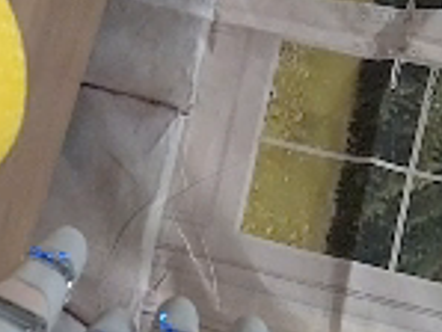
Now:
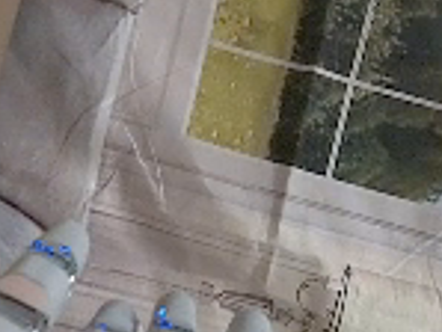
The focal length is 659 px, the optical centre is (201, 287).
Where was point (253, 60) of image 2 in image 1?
[307, 154]
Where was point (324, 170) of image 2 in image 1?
[386, 263]
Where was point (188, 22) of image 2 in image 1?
[239, 120]
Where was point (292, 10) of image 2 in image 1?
[345, 103]
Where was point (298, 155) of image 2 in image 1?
[357, 249]
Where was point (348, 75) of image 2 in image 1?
[407, 165]
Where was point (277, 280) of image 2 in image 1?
out of view
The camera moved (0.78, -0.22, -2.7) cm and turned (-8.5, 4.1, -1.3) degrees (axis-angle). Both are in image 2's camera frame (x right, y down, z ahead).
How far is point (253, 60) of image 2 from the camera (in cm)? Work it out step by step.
Match in image 1: (307, 154)
Lens distortion: small, but non-square pixels can throw off triangulation
Estimated depth ≈ 53.1 cm
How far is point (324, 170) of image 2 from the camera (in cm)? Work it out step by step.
Match in image 1: (386, 263)
Lens distortion: small, but non-square pixels can throw off triangulation
Estimated depth ≈ 53.8 cm
